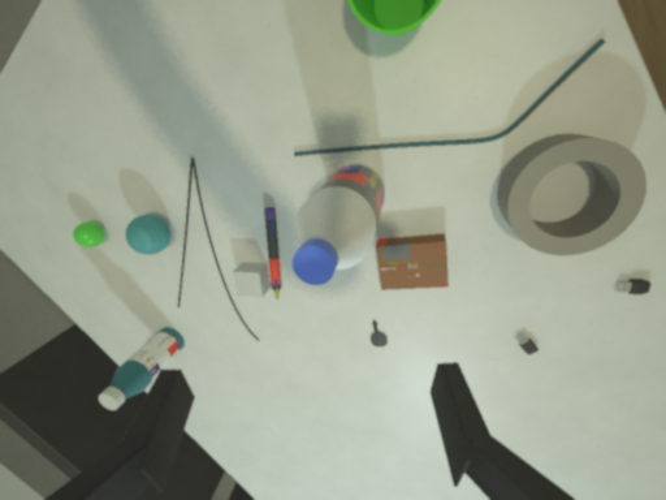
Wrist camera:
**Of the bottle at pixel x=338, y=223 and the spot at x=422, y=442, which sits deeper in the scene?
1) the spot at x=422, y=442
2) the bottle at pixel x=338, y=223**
1

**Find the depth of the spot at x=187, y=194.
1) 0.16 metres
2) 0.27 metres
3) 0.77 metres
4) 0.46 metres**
4

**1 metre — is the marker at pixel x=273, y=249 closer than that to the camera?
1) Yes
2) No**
1

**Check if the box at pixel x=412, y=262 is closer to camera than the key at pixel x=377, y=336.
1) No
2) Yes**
2

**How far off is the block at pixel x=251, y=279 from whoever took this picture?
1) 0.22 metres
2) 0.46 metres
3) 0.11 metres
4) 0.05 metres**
2

